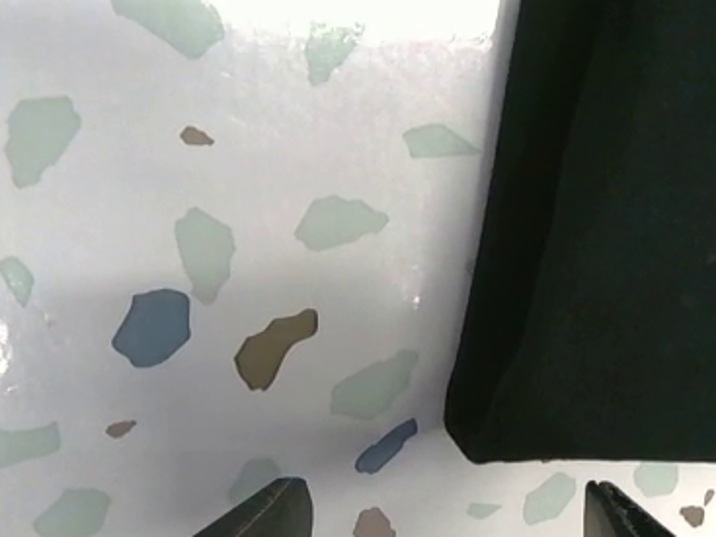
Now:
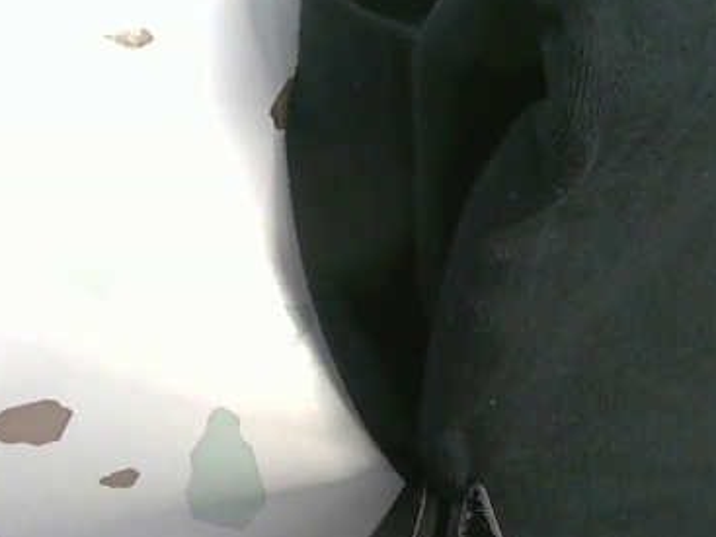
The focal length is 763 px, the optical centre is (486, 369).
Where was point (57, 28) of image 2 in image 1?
out of view
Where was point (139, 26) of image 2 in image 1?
out of view
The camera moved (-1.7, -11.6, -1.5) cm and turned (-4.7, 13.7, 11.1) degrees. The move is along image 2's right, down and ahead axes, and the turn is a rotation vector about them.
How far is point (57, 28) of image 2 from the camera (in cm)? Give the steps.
Match in image 1: out of view, so can't triangulate
Depth: about 8.9 cm
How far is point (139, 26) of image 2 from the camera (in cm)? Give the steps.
Match in image 1: out of view, so can't triangulate
Depth: about 9.4 cm
